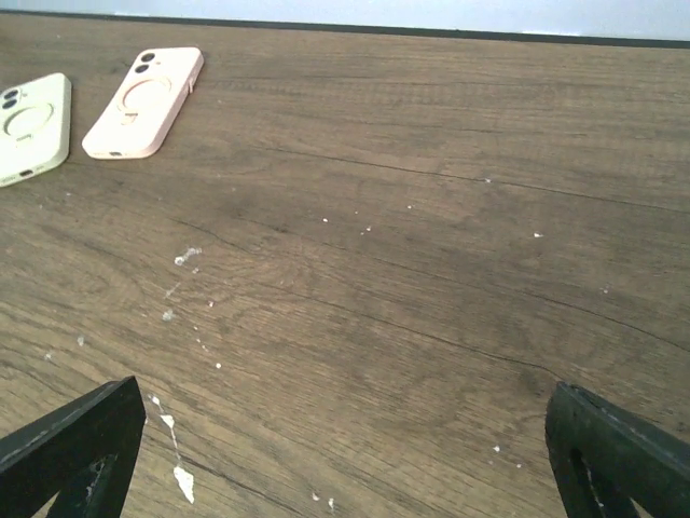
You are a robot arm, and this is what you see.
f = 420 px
1. right shift needed to reach the phone at x=133, y=126?
No
2. Is the phone at x=133, y=126 still farther away than 30 inches along the line the tool tip is pointing?
No
3. In the gripper's own coordinates, how far up or down is the phone at x=133, y=126 from its approach axis?
0.7 inches up
